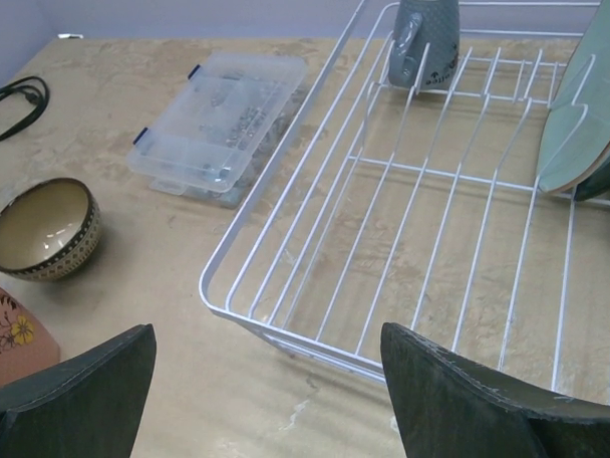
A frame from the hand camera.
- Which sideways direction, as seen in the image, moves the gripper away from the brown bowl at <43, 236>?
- Right.
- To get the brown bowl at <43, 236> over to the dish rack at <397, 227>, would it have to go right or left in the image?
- Right.
